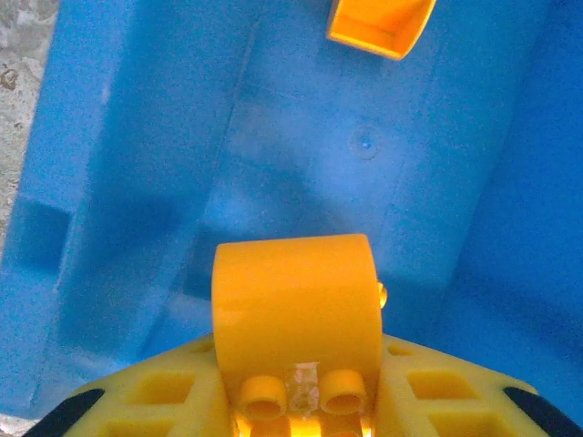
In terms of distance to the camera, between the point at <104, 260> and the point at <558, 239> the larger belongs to the point at <558, 239>.
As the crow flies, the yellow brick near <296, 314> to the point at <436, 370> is 3 cm.
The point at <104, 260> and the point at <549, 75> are 18 cm apart.
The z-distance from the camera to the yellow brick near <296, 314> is 7 cm.
